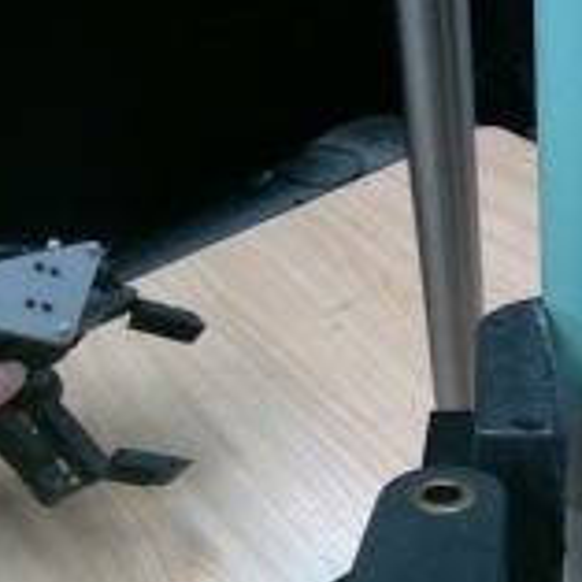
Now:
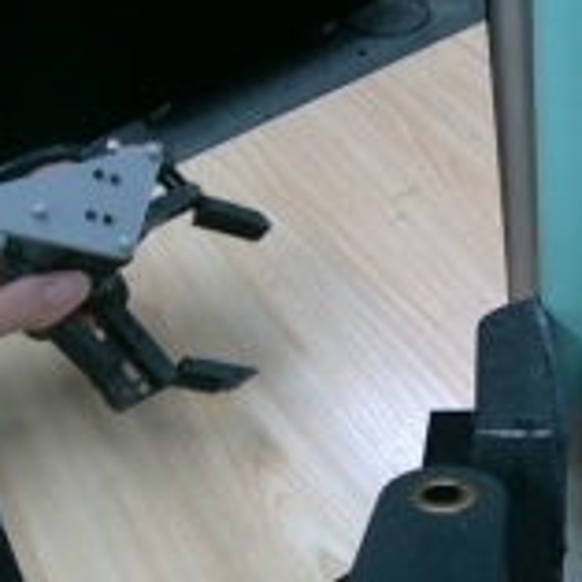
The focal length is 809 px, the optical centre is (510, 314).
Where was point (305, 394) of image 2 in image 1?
[239, 495]
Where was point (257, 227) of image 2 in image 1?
[192, 329]
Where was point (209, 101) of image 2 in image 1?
[144, 249]
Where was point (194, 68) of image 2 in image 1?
[131, 217]
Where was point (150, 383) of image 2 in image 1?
[81, 476]
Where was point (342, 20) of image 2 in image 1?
[278, 171]
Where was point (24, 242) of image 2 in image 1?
out of view
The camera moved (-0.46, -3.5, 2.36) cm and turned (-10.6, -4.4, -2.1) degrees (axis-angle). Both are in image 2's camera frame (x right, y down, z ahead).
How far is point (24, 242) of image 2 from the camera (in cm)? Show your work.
Same point in image 1: out of view, so can't triangulate
Depth by eye ≈ 34.7 cm
